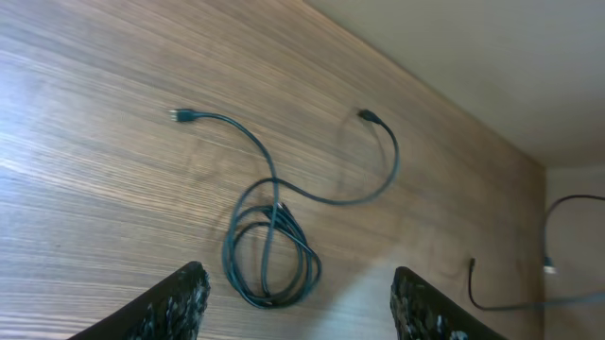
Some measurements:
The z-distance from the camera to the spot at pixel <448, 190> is 64 cm.
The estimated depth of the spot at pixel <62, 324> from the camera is 30 cm.
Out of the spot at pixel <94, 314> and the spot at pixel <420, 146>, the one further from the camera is the spot at pixel <420, 146>.
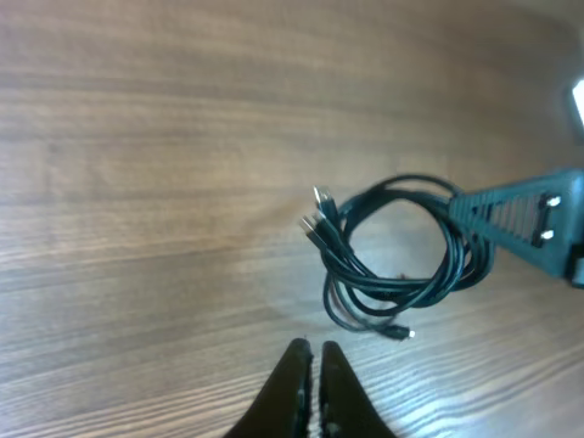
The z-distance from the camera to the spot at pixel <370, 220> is 48 cm.
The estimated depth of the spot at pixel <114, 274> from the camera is 35 cm.
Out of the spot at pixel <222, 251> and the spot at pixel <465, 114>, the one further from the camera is the spot at pixel <465, 114>.
